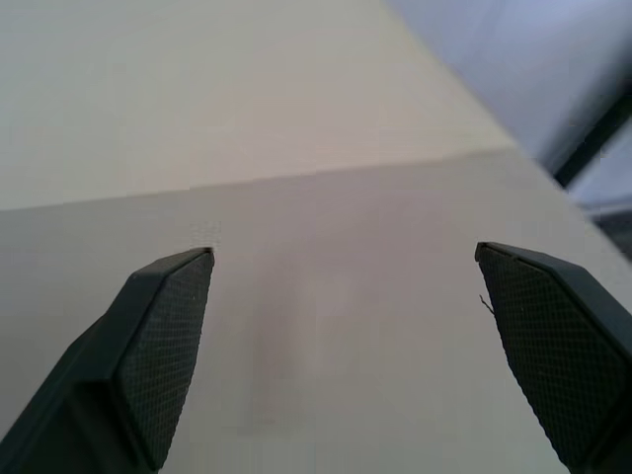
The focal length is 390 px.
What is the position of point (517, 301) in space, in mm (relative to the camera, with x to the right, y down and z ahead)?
(45, 14, 84)

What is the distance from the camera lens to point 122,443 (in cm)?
6.3

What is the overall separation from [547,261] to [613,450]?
0.033m

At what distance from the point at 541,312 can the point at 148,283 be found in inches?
2.95

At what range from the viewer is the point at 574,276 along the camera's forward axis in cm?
7.1

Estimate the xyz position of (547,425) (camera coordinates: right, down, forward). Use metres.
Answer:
(0.045, 0.036, 0.073)

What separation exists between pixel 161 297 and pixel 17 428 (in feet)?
0.086

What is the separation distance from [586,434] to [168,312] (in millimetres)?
74

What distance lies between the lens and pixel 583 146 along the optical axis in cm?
84.6

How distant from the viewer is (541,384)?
0.075 metres

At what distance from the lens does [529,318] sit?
0.079 metres

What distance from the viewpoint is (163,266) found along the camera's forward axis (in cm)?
8.0

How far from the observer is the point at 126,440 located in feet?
0.205

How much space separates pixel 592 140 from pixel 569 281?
0.984 m

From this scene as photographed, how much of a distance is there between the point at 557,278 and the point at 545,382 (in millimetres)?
21

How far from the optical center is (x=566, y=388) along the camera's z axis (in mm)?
68

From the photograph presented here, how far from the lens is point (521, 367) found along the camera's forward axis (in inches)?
3.23

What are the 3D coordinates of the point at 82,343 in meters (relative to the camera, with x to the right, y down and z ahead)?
(-0.036, 0.017, 0.062)
